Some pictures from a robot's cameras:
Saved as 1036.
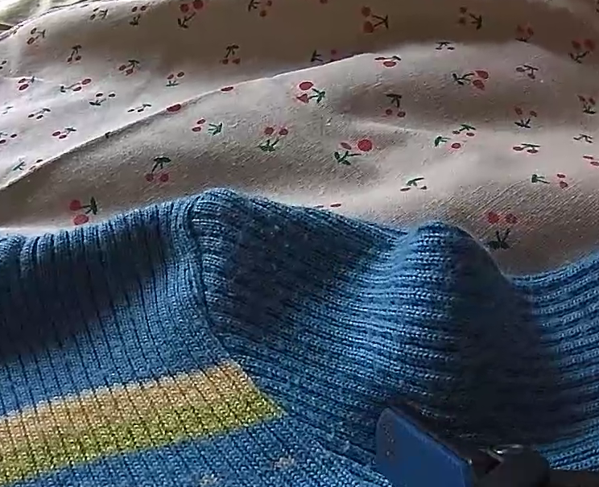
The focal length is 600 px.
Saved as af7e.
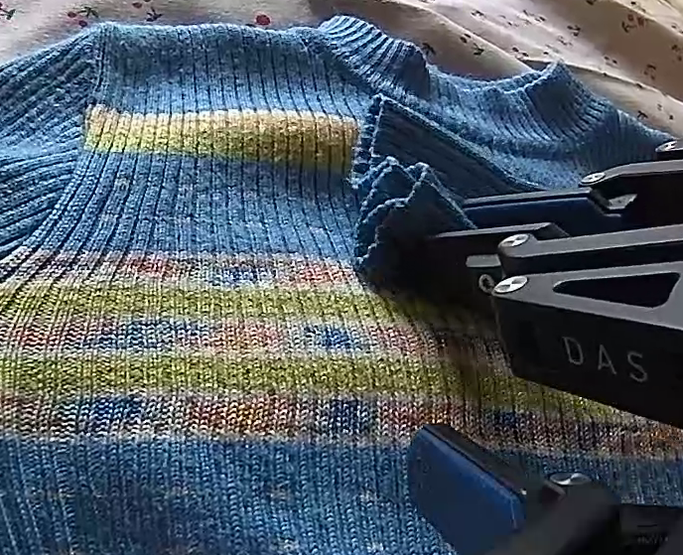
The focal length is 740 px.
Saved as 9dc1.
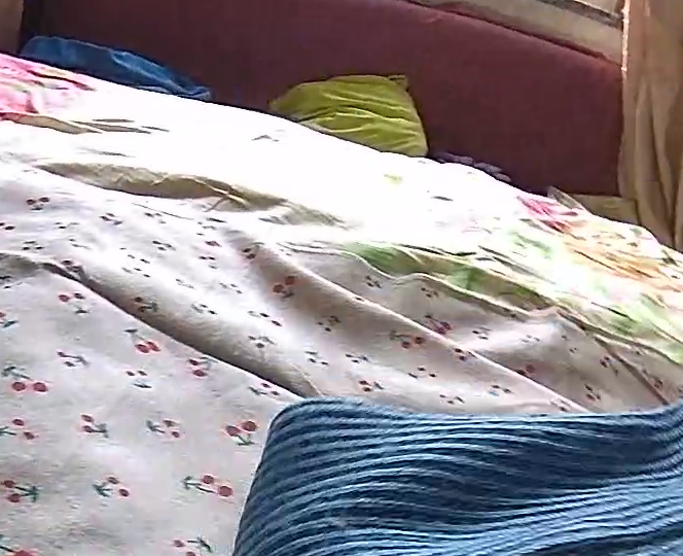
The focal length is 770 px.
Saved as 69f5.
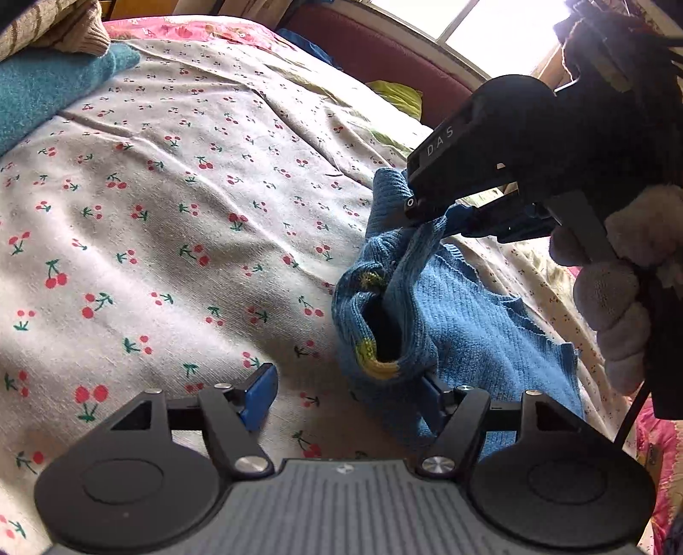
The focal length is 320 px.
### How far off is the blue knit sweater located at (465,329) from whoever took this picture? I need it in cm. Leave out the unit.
22.3

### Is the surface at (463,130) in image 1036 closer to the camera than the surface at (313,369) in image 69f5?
No.

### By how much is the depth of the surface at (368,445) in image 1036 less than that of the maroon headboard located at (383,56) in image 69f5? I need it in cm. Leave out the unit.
141.1

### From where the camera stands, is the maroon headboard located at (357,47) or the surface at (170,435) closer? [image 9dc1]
surface at (170,435)

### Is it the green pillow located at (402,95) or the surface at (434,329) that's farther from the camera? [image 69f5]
green pillow located at (402,95)

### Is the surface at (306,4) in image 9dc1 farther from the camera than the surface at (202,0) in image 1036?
Yes.

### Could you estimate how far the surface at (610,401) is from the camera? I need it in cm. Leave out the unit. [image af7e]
12.8

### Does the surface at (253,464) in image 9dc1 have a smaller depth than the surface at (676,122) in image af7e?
Yes.

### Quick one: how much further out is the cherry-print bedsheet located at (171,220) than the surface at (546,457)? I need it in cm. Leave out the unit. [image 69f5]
11.6

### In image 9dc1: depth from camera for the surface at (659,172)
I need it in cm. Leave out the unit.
185.9

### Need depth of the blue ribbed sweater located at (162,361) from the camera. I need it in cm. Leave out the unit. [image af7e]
16.2

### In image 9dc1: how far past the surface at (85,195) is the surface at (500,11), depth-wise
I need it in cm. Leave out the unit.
161.1

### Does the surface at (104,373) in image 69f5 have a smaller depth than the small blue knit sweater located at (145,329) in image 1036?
Yes.

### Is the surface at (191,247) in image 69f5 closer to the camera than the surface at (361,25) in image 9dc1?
Yes.

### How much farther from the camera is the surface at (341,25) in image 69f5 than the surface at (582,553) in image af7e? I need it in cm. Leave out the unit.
138.7

